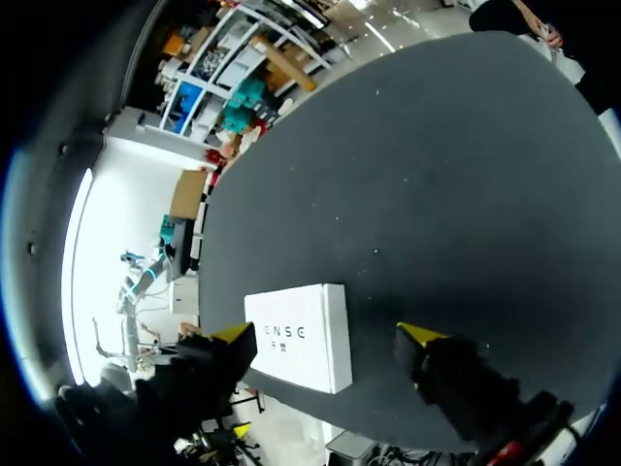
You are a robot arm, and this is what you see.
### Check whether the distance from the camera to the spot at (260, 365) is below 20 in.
yes

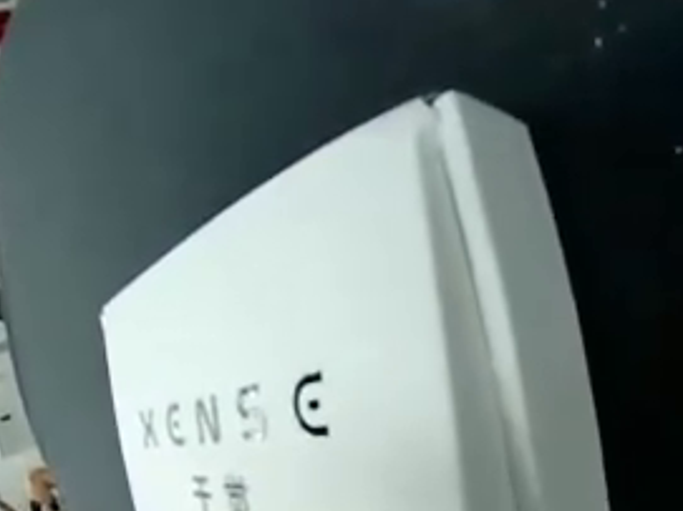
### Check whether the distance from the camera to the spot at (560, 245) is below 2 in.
no

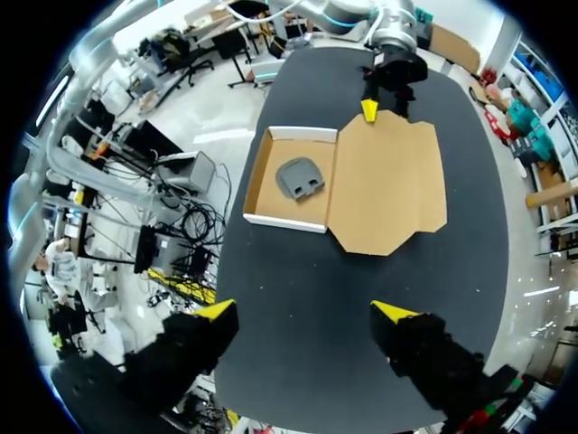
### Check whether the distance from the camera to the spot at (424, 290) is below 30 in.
yes

